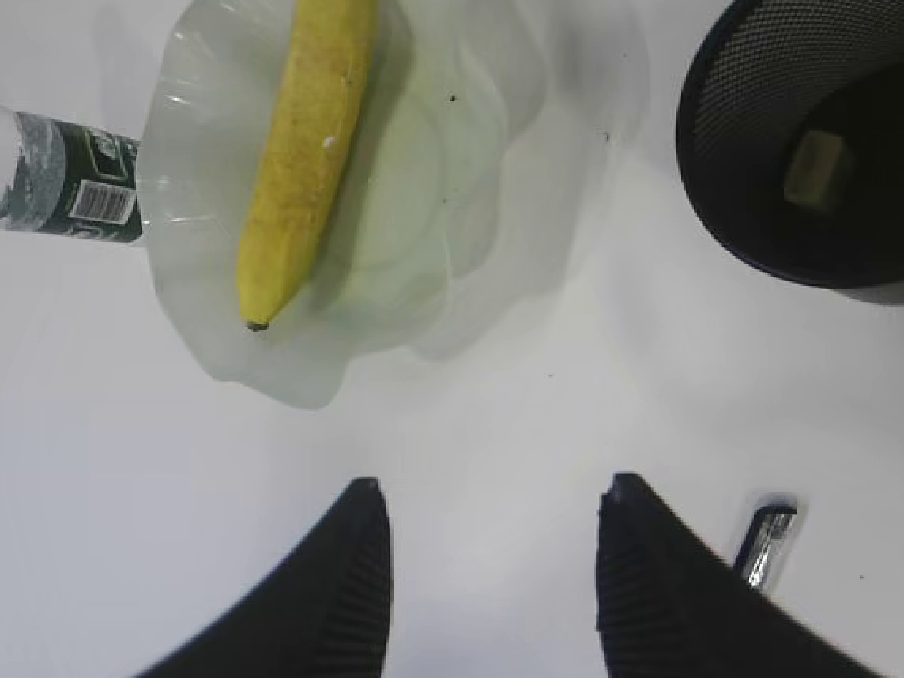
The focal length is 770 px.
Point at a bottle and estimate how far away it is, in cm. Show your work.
Location: (59, 192)
Edges: (57, 234), (70, 123)
Span in the image = sqrt((70 - 57)**2 + (234 - 123)**2) = 112 px
Real span ~ 5.8 cm
Distance from the camera = focal length * real span / span in the image = 770 * 5.8 / 112 = 39.9 cm
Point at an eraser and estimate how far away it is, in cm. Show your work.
Location: (814, 163)
Edges: (805, 207), (832, 133)
Span in the image = sqrt((832 - 805)**2 + (207 - 133)**2) = 79 px
Real span ~ 2.4 cm
Distance from the camera = focal length * real span / span in the image = 770 * 2.4 / 79 = 23.4 cm
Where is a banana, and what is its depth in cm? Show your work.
Location: (304, 144)
Edges: (265, 147), (345, 165)
Span in the image = sqrt((345 - 265)**2 + (165 - 147)**2) = 82 px
Real span ~ 3.8 cm
Distance from the camera = focal length * real span / span in the image = 770 * 3.8 / 82 = 35.7 cm
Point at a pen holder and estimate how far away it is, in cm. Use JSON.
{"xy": [849, 144], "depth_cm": 26.4}
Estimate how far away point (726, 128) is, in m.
0.219
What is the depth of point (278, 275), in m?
0.373
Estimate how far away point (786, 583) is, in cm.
27.9
